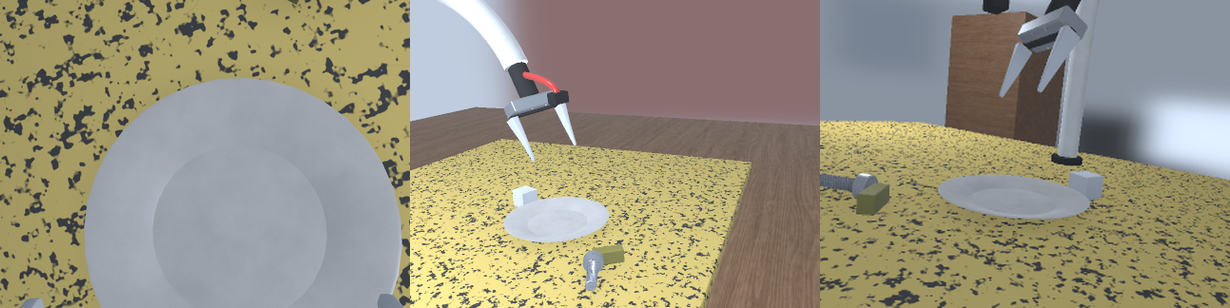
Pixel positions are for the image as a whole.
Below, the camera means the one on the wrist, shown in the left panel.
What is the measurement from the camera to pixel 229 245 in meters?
0.283

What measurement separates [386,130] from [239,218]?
13.6 cm

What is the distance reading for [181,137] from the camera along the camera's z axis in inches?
11.18

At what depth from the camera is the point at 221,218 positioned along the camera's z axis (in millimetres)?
284

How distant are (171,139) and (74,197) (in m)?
0.099

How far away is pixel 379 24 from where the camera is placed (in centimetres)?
27.4

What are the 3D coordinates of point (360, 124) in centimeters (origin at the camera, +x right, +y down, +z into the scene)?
(12.4, -2.4, 27.4)

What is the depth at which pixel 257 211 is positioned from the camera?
11.03 inches

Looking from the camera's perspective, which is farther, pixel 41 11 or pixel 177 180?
pixel 41 11

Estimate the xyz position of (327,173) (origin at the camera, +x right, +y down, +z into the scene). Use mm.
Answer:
(95, 15, 268)

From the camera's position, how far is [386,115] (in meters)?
0.271

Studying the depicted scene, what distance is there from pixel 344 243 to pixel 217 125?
135 millimetres

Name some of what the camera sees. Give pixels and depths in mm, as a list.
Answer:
- plate (241, 205): 282 mm

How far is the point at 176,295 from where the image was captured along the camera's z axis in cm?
28.7

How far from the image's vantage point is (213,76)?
292mm

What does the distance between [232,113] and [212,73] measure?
1.59 inches
